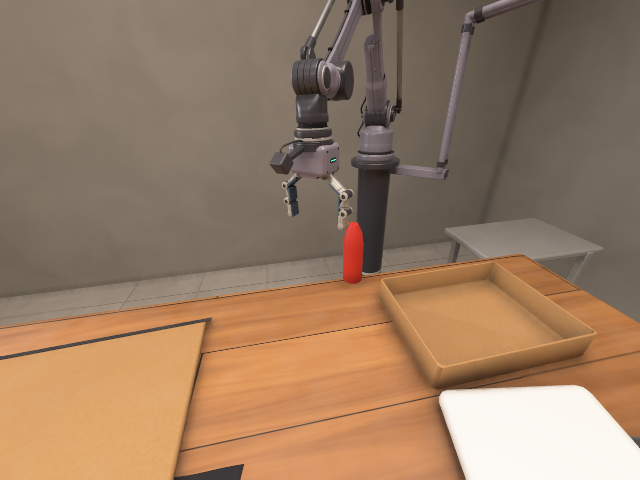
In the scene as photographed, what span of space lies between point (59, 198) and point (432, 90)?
2331 mm

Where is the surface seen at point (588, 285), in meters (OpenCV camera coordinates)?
(1.505, 0.255, 1.426)

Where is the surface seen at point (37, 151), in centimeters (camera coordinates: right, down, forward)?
(-152.1, -47.6, 137.0)

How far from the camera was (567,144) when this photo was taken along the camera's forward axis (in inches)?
57.02

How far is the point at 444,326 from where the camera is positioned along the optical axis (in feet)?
1.498

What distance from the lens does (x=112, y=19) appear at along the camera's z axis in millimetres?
1186

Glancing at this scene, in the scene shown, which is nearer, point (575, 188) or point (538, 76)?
point (575, 188)

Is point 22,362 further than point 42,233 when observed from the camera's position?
No

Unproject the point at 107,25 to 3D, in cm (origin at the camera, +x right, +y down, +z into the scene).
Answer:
(-99.6, -100.5, 119.3)

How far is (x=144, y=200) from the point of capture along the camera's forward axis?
1582 mm

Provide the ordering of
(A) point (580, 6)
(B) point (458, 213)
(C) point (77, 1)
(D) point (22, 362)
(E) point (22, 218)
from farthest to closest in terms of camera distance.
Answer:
(B) point (458, 213)
(E) point (22, 218)
(A) point (580, 6)
(C) point (77, 1)
(D) point (22, 362)

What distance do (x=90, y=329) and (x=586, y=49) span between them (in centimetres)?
230.4

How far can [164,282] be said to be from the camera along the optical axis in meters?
1.799

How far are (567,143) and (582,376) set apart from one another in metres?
1.663

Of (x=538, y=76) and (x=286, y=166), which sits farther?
(x=538, y=76)

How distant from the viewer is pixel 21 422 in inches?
13.11

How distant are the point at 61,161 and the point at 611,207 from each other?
9.590ft

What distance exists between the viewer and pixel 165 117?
140.0cm

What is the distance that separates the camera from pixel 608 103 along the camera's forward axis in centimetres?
125.3

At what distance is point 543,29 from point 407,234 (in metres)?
1.455

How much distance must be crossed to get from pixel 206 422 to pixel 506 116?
227.7 cm

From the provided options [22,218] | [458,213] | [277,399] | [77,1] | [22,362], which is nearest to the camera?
[277,399]

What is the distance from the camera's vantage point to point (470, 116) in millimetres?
1697
